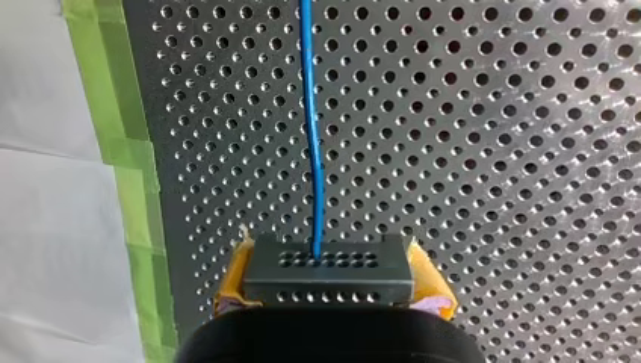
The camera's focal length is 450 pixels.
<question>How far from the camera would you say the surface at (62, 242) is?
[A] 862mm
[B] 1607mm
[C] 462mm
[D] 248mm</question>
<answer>[C] 462mm</answer>
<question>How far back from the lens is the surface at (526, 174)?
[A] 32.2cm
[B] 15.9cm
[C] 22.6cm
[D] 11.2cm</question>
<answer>[A] 32.2cm</answer>
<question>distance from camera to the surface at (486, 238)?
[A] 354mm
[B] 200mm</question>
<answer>[A] 354mm</answer>
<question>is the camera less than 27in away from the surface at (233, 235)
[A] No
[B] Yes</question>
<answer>[B] Yes</answer>
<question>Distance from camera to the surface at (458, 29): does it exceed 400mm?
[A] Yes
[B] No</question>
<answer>[B] No</answer>
